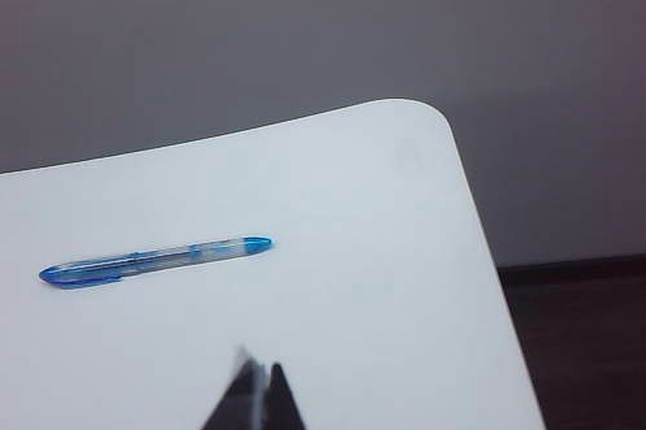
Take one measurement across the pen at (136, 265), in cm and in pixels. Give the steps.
Real size ≈ 15.3 cm
Edge pixels: (42, 280), (271, 244)
Size in the image = √((271 - 42)² + (280 - 244)²) = 232 px
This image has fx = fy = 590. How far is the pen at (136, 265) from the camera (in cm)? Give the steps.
Depth = focal length × real size / size in the image = 590 × 15.3 / 232 = 38.9 cm
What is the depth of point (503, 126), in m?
0.880
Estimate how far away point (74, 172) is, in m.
0.481
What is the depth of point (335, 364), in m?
0.311
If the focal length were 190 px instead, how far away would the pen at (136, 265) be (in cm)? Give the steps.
Depth = focal length × real size / size in the image = 190 × 15.3 / 232 = 12.5 cm
